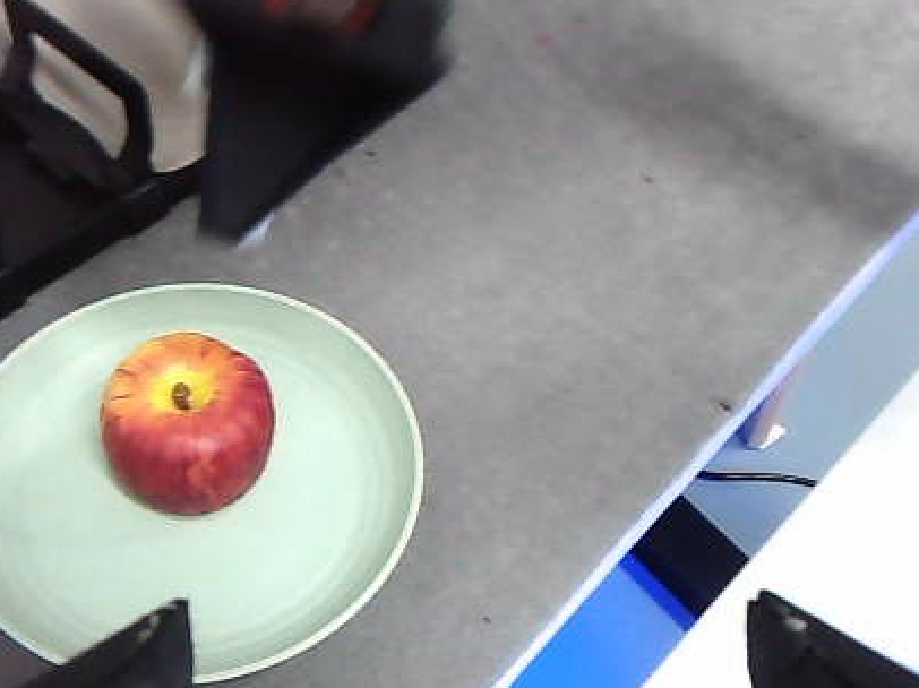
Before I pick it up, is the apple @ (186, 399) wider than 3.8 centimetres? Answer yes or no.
yes

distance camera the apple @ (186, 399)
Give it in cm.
41.6 centimetres

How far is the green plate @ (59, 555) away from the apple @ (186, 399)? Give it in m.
0.093 metres

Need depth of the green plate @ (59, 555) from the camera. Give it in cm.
44.1 centimetres

